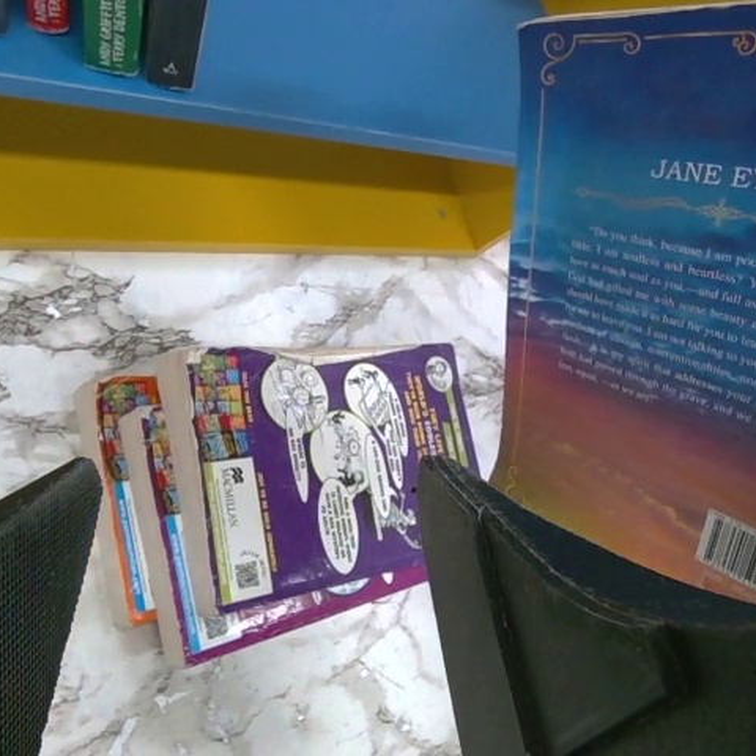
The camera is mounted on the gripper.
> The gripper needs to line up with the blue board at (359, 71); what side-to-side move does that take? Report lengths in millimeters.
Close to 49 mm right.
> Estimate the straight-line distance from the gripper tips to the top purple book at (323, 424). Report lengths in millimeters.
I'd put it at 226 mm.
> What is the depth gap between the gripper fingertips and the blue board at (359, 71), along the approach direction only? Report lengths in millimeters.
Still 296 mm.
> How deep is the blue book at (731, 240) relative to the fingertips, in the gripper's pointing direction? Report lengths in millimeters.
Approximately 86 mm.
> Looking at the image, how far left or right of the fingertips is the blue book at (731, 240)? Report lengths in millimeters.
Close to 145 mm right.
